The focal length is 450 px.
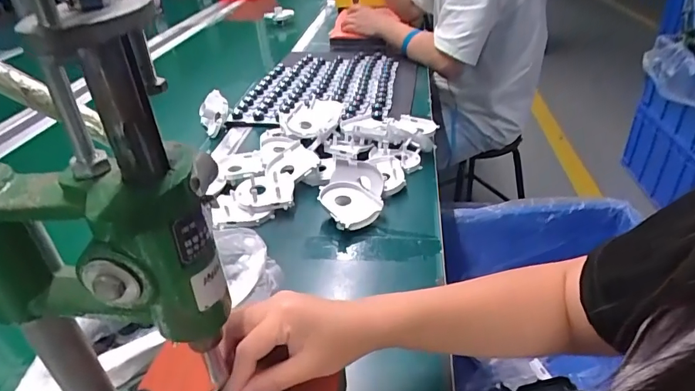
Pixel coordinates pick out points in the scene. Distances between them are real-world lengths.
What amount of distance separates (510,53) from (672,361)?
91.9 cm

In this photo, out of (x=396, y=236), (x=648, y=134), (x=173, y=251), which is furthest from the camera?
(x=648, y=134)

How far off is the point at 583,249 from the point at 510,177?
83.0 cm

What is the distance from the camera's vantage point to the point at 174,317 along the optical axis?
0.812 feet

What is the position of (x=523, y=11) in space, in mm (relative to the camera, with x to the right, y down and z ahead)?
(386, -404, 992)

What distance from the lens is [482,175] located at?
1588 millimetres

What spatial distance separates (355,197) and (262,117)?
1.160 ft

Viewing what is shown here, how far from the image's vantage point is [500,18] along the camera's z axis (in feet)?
3.21

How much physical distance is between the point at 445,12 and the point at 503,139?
409 millimetres

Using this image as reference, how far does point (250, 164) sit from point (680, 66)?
4.390ft

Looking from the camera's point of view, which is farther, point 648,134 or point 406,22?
point 648,134

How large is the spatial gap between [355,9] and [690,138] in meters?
1.04

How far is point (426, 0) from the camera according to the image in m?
1.28

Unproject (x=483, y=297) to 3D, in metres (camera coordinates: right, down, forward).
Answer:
(0.116, 0.086, 0.384)

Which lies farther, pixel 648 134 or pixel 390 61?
pixel 648 134

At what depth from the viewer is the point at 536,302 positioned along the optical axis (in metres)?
0.38

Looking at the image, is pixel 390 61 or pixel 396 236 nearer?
pixel 396 236

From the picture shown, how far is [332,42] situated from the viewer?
3.925 ft

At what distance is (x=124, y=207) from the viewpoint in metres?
0.21

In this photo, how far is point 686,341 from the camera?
0.797 ft

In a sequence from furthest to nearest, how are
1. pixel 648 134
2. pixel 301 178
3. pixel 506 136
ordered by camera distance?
1. pixel 648 134
2. pixel 506 136
3. pixel 301 178

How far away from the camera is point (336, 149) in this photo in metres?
0.74

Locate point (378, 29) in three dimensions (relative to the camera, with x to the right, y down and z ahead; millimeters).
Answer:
(80, -435, 1192)
